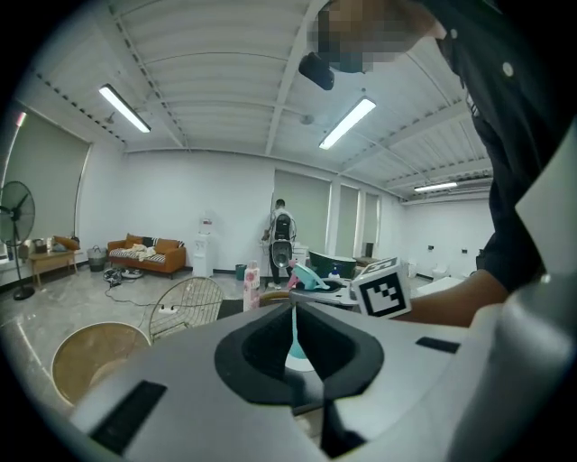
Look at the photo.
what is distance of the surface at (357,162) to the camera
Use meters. 2.57 m
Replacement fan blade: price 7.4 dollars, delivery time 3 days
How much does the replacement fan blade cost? 7.4 dollars
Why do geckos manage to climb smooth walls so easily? Their toe pads are covered in tiny hair-like structures that cling to surfaces.
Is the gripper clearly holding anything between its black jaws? Not that I can clearly see
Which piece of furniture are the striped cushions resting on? The orange-brown sofa
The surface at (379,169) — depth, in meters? 2.86 m
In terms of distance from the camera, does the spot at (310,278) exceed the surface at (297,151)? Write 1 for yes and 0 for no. 0
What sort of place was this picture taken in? A large white indoor room
